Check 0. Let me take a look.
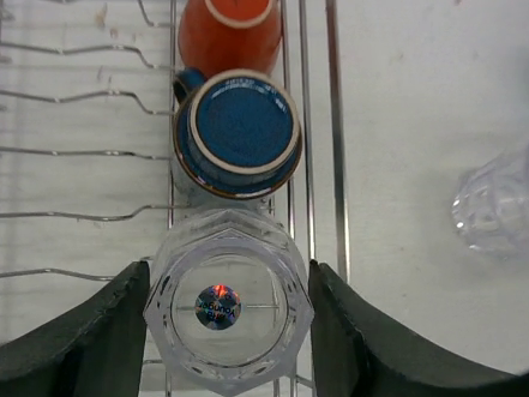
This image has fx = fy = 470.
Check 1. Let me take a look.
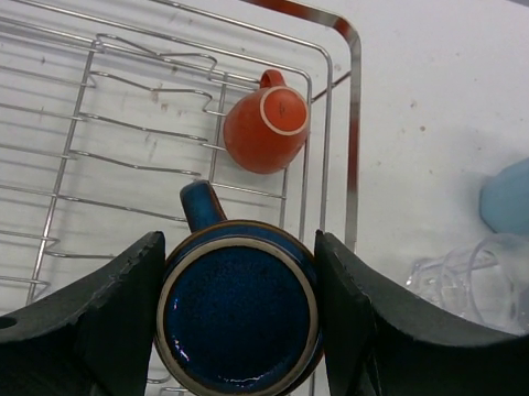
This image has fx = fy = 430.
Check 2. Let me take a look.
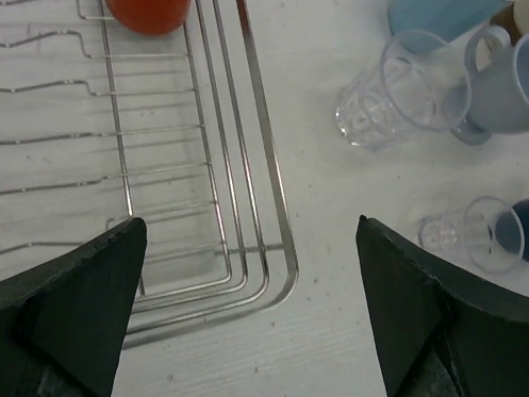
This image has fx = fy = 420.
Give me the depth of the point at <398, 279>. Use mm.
106 millimeters

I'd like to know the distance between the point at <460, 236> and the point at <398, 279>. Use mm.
332 millimeters

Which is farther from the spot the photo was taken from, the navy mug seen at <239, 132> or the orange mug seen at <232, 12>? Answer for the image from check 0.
the orange mug

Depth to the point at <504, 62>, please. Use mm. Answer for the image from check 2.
344 millimeters

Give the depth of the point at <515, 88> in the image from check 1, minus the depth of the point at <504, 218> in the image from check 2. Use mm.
95 millimeters

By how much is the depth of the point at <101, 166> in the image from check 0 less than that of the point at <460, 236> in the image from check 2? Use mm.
93 millimeters

